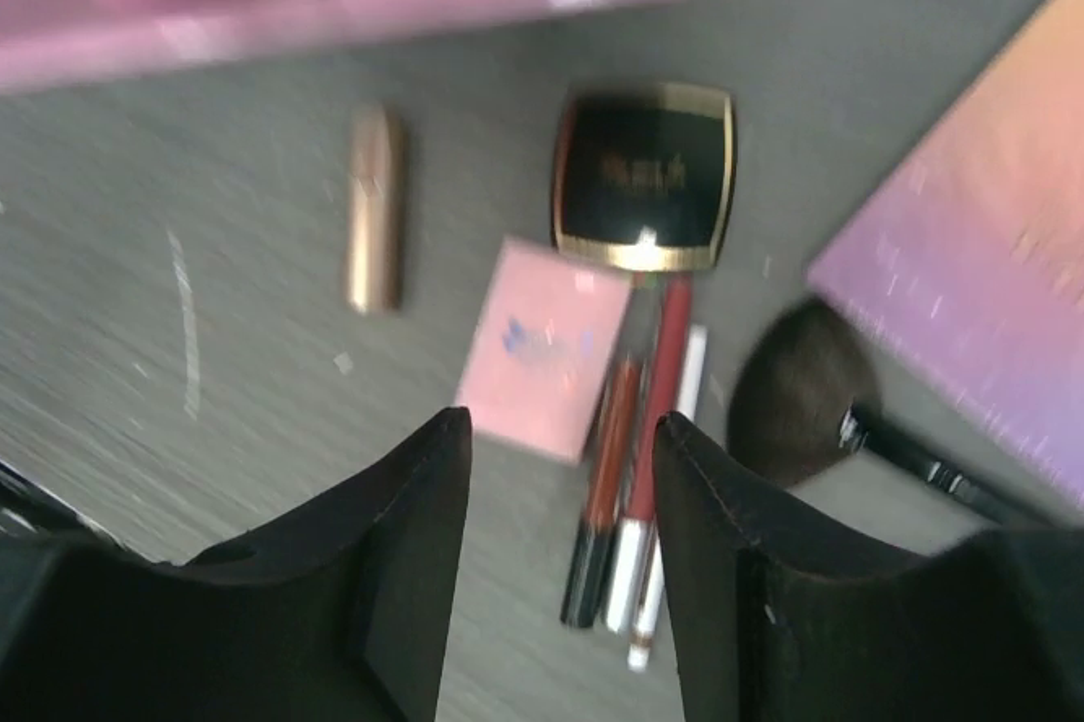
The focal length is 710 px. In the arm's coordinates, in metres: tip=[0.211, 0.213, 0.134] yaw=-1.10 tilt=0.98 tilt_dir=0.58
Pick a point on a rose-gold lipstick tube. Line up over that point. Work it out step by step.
Rose-gold lipstick tube: at (376, 132)
Going straight down, the gripper lands at: (612, 419)
Error right in the picture ≈ -0.094 m
Error up in the picture ≈ 0.114 m
Picture right, in the arm's axes = (cos(yaw), sin(yaw)) = (cos(-1.10), sin(-1.10)) = (0.454, -0.891)
Picture up, in the arm's axes = (-sin(yaw), cos(yaw)) = (0.891, 0.454)
Move = error right × picture right + error up × picture up = -0.094 × (0.454, -0.891) + 0.114 × (0.891, 0.454) = (0.059, 0.136) m
Goal = tip + move = (0.211, 0.213) + (0.059, 0.136) = (0.270, 0.349) m
Length of the move = √(0.059² + 0.136²) = 0.148 m
Already lined up (within 0.02 m)? 0.148 ≥ 0.02, so no
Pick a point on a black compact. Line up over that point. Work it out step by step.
Black compact: at (644, 143)
Going straight down, the gripper lands at: (612, 419)
Error right in the picture ≈ 0.014 m
Error up in the picture ≈ 0.100 m
Picture right, in the arm's axes = (cos(yaw), sin(yaw)) = (cos(-1.10), sin(-1.10)) = (0.454, -0.891)
Picture up, in the arm's axes = (-sin(yaw), cos(yaw)) = (0.891, 0.454)
Move = error right × picture right + error up × picture up = 0.014 × (0.454, -0.891) + 0.100 × (0.891, 0.454) = (0.095, 0.033) m
Goal = tip + move = (0.211, 0.213) + (0.095, 0.033) = (0.306, 0.246) m
Length of the move = √(0.095² + 0.033²) = 0.101 m
Already lined up (within 0.02 m)? 0.101 ≥ 0.02, so no
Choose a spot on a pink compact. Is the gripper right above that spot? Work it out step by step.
Pink compact: at (558, 300)
Going straight down, the gripper lands at: (612, 419)
Error right in the picture ≈ -0.020 m
Error up in the picture ≈ 0.045 m
Picture right, in the arm's axes = (cos(yaw), sin(yaw)) = (cos(-1.10), sin(-1.10)) = (0.454, -0.891)
Picture up, in the arm's axes = (-sin(yaw), cos(yaw)) = (0.891, 0.454)
Move = error right × picture right + error up × picture up = -0.020 × (0.454, -0.891) + 0.045 × (0.891, 0.454) = (0.031, 0.038) m
Goal = tip + move = (0.211, 0.213) + (0.031, 0.038) = (0.242, 0.251) m
Length of the move = √(0.031² + 0.038²) = 0.049 m
Lined up (within 0.02 m)? 0.049 ≥ 0.02, so no
